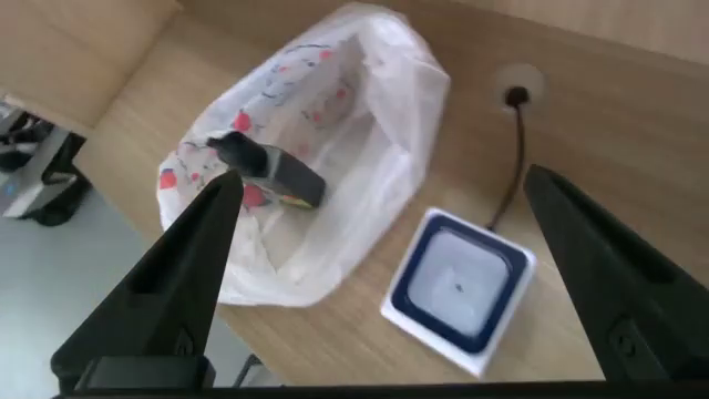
Is the bottle at (x=271, y=170)'s width under 2.3 cm? Answer yes or no. no
Identify the one closer to the camera: the bottle at (x=271, y=170) or the bag at (x=338, y=101). the bottle
